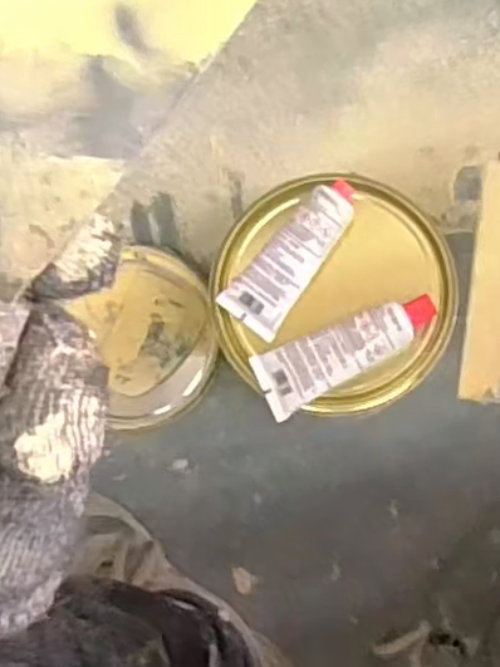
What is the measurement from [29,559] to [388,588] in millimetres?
514

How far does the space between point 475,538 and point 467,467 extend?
5.5 cm

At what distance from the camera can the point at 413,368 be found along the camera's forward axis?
554 mm

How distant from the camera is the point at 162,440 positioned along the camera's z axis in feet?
2.229

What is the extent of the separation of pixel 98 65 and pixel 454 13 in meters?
0.625

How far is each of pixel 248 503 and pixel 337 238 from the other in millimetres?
235

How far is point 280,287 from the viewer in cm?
55.0

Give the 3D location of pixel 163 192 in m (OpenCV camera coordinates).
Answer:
(-0.071, -0.117, 0.710)

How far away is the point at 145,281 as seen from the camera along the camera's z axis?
2.289 ft

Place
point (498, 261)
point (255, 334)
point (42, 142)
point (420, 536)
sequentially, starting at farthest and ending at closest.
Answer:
point (420, 536), point (255, 334), point (498, 261), point (42, 142)

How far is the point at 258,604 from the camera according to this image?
659 mm

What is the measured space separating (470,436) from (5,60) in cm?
55.0

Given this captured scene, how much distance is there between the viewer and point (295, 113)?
2.343ft

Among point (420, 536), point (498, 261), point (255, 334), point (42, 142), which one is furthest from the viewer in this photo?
point (420, 536)

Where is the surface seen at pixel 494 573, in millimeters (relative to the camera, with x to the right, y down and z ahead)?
(189, 186, 645)

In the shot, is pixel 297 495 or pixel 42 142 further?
pixel 297 495

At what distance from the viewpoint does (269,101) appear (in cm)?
72.0

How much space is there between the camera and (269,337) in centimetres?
55.6

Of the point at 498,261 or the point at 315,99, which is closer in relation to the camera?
the point at 498,261

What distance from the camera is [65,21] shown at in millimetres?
169

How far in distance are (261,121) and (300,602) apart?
1.292 ft

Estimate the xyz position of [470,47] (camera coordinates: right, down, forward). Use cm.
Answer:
(18.5, -24.0, 71.1)

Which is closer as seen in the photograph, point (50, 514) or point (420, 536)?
point (50, 514)
